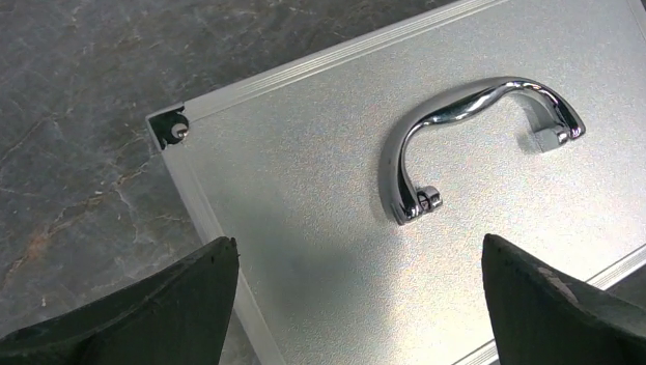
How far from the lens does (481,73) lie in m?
0.202

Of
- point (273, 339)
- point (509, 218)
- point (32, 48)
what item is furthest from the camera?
point (32, 48)

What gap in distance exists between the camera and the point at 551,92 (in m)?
0.199

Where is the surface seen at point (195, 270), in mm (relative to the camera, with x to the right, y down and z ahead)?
(-31, 22, 113)

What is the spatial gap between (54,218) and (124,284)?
65 mm

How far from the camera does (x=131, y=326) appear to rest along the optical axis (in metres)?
0.083

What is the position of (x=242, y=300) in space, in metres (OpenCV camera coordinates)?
(-0.031, 0.046, 0.177)

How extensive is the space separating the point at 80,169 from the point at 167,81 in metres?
0.086

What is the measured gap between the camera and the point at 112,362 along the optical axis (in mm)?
77

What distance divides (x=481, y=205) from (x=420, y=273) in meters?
0.042

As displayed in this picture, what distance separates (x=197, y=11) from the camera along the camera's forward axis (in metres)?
0.347

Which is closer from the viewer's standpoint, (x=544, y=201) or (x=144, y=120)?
(x=544, y=201)

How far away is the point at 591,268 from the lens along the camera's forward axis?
20.2 cm

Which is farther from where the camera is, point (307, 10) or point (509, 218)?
point (307, 10)

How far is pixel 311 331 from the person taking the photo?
180mm

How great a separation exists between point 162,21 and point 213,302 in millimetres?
280

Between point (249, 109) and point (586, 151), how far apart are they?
0.160 metres

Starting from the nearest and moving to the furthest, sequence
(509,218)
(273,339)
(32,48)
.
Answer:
(273,339), (509,218), (32,48)

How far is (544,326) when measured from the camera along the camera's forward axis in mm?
91

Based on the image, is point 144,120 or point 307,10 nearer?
point 144,120

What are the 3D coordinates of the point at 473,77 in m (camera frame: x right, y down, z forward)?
(0.069, -0.048, 0.201)

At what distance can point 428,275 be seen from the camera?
0.190 metres

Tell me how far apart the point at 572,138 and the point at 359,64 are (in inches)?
4.12
